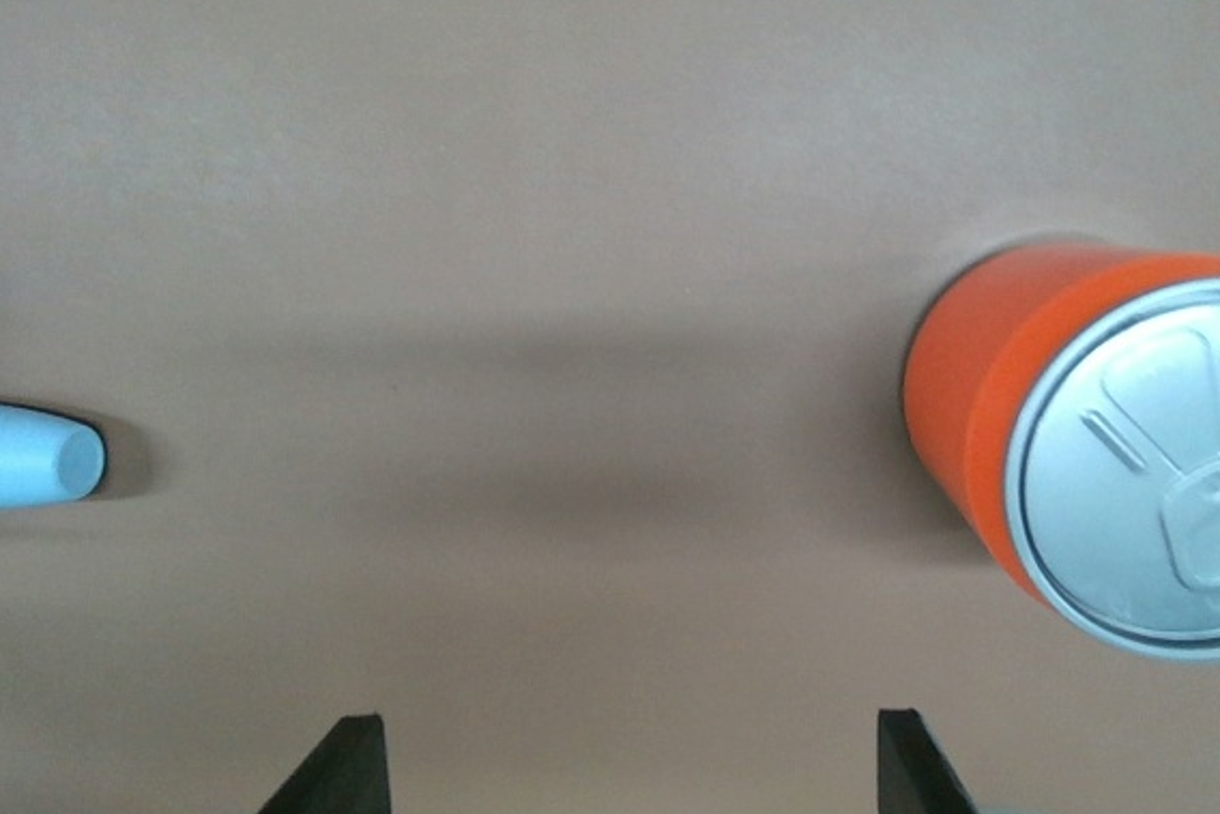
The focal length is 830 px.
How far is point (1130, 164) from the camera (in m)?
0.500
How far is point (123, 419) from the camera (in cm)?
60.6
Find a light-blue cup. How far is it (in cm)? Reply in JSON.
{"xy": [50, 458], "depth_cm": 55.3}
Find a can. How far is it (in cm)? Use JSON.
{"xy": [1139, 417], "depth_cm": 33.9}
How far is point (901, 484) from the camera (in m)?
0.561
